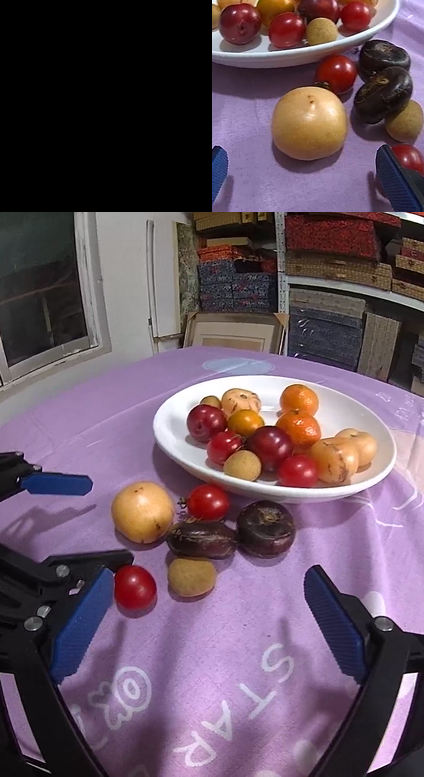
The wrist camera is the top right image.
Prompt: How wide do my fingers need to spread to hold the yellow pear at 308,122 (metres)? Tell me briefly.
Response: The yellow pear at 308,122 is approximately 0.044 meters in width.

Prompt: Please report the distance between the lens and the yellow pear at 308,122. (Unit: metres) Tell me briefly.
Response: In camera coordinates, the yellow pear at 308,122 has a depth of 0.119 meters.

